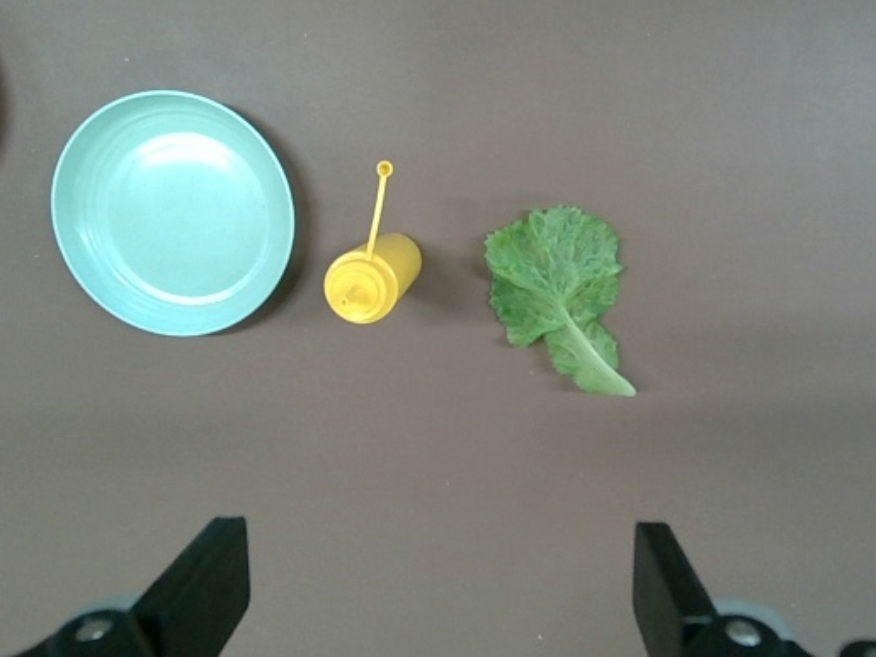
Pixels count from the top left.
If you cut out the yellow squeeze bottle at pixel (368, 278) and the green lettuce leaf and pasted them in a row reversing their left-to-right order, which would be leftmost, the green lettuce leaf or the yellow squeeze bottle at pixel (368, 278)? the green lettuce leaf
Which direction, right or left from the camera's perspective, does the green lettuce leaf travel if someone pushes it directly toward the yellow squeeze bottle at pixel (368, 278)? left
